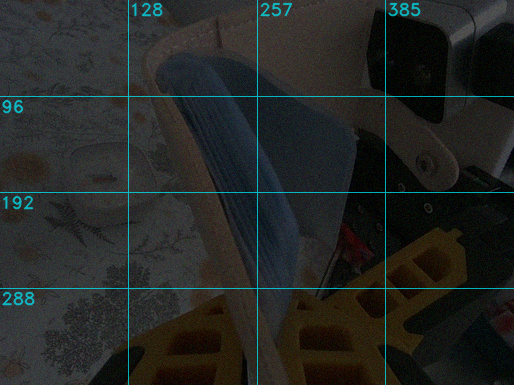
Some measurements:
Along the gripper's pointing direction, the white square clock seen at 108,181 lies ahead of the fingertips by 0.245 m.
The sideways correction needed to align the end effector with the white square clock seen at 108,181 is 0.163 m to the left.
